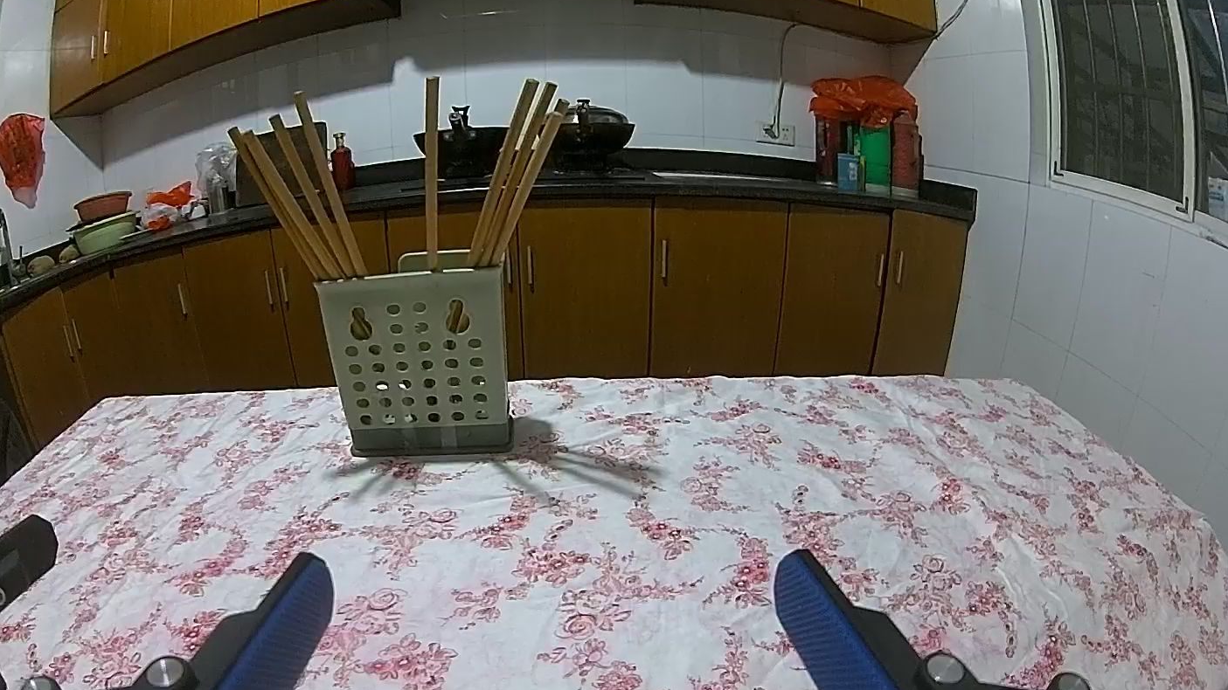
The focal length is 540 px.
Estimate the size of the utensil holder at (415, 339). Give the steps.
Real size ≈ 15.7 cm
Edges: (407, 254), (421, 454)
Apparent size = √((421 - 407)² + (454 - 254)²) = 200 px
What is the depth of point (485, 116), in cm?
180.5
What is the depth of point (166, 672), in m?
0.060
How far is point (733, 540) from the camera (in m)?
0.313
